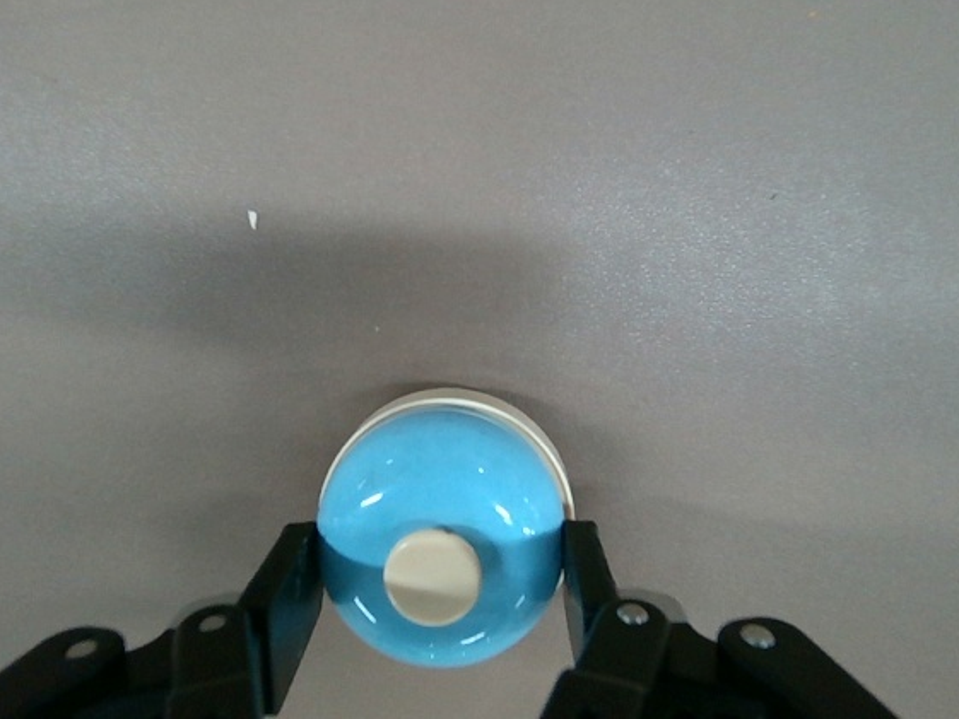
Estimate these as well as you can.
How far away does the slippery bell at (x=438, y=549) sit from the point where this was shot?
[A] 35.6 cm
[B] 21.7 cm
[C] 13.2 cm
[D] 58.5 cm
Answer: C
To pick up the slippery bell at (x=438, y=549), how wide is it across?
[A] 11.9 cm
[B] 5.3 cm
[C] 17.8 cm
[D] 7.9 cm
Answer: B
